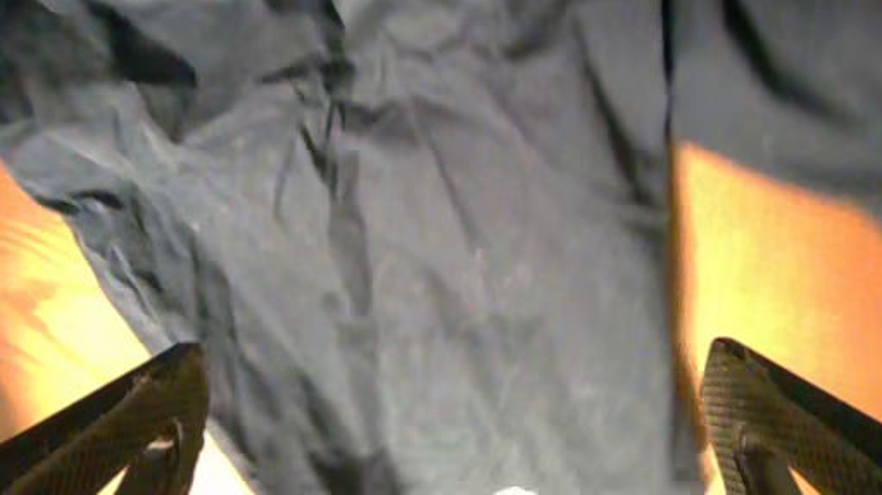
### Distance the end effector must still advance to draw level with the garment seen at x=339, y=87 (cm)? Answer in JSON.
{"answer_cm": 17.4}

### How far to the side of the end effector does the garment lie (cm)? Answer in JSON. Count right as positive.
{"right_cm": -5.1}

